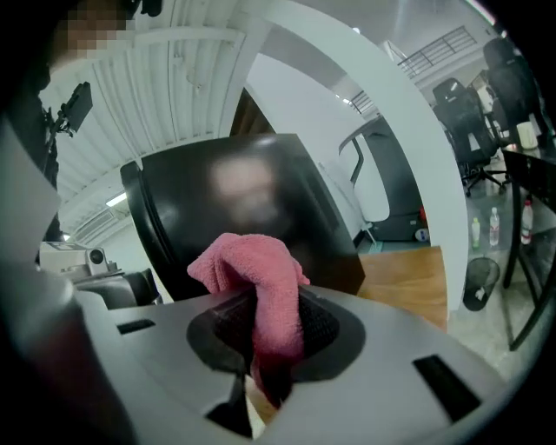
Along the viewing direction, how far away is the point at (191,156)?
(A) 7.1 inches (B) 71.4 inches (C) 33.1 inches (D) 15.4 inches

A

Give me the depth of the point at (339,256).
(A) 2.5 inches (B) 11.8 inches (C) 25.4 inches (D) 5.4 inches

B

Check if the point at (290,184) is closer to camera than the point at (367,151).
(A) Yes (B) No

A

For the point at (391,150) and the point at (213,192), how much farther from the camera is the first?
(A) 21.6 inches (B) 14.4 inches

A

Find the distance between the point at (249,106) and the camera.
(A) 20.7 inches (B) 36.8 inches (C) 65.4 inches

C

